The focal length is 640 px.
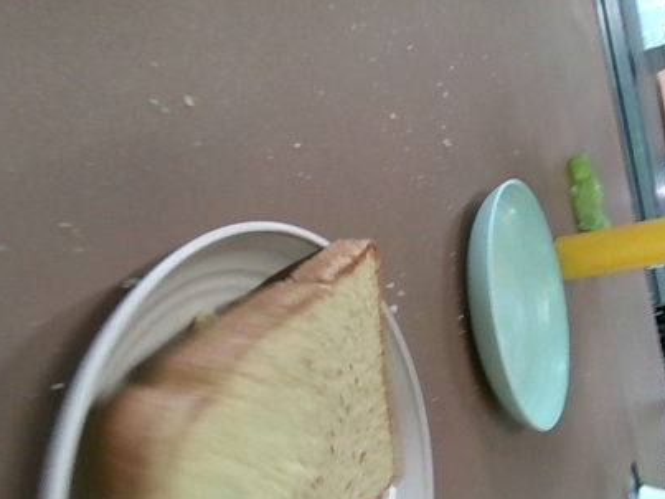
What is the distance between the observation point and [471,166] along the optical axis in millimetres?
508

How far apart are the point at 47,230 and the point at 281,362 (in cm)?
8.1

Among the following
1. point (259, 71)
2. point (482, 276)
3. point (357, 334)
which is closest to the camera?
point (357, 334)

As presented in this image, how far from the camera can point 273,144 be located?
294mm

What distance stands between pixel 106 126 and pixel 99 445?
105 millimetres

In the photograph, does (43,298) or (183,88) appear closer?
(43,298)

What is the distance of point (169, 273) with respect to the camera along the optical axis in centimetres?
20.2

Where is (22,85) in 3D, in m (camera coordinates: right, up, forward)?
(-0.089, 0.047, 0.198)

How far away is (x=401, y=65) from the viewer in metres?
0.428

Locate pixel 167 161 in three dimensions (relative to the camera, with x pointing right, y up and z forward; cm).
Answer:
(-5.9, 3.1, 23.9)

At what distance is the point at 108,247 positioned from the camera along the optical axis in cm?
20.9

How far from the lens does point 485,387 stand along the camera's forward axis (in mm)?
457

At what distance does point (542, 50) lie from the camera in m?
0.814

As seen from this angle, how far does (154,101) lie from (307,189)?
91 mm

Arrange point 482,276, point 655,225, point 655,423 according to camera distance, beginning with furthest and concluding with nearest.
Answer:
point 655,423
point 655,225
point 482,276

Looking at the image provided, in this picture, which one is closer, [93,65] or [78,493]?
[78,493]

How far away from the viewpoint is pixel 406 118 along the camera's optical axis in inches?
16.57

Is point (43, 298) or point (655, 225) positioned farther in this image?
point (655, 225)

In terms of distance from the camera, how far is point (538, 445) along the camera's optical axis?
541mm

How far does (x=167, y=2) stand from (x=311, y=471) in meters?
0.182

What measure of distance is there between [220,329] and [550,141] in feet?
2.153

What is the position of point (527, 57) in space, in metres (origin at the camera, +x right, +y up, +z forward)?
(0.223, 0.218, 0.735)

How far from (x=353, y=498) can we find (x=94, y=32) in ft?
0.631
